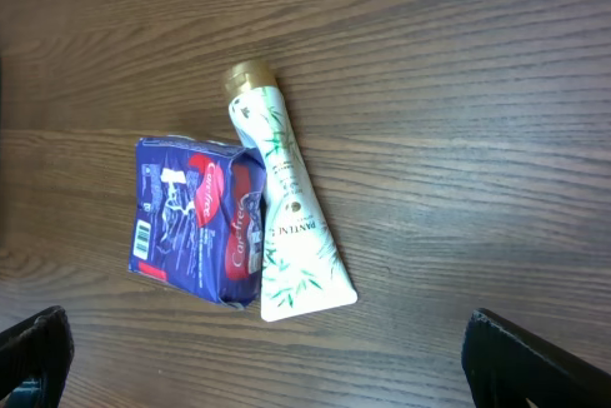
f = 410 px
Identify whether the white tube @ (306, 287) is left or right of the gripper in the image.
right
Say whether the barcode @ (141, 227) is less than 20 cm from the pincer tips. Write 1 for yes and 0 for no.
0
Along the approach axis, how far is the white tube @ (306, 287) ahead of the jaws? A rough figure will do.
18 cm
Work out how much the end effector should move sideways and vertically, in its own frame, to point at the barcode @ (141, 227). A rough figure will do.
left 11 cm, then down 11 cm
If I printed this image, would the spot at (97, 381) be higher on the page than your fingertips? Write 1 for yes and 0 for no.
0
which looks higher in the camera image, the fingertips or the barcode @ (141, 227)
the barcode @ (141, 227)
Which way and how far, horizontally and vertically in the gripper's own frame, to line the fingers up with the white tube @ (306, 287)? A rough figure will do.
right 3 cm, then down 14 cm
